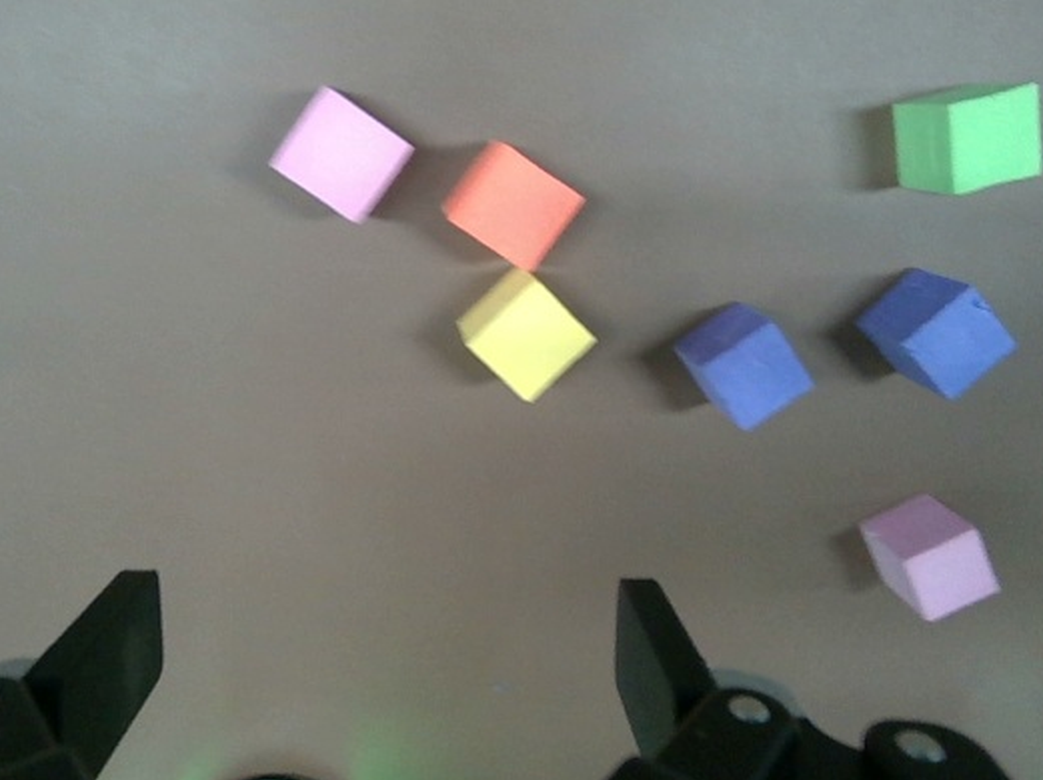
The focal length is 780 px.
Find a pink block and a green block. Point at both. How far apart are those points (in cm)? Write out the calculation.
Pink block: pixel (341, 155), depth ≈ 47.6 cm
Green block: pixel (967, 137), depth ≈ 50.1 cm
Gap in the image plane ≈ 40.5 cm
Depth gap = 50.1 - 47.6 = 2.5 cm
Total distance = sqrt(gap in the image plane^2 + depth gap^2) = sqrt(40.5^2 + 2.5^2) = 40.6 cm
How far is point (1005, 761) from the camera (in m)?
0.72
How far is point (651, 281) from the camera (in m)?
0.57
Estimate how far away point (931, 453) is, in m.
0.63
